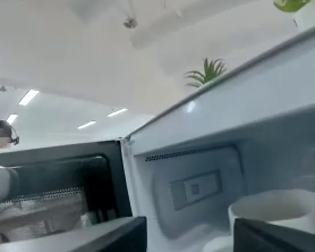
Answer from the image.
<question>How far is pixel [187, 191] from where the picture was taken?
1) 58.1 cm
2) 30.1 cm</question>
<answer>2</answer>
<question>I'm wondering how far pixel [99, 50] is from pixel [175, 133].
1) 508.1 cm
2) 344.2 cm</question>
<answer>2</answer>
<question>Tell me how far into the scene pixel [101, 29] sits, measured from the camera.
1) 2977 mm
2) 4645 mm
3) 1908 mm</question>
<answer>1</answer>
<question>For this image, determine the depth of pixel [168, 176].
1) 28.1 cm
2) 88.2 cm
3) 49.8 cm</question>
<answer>1</answer>
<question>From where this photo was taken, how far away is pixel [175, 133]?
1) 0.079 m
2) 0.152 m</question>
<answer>2</answer>
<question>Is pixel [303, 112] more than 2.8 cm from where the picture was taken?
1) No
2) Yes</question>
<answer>2</answer>
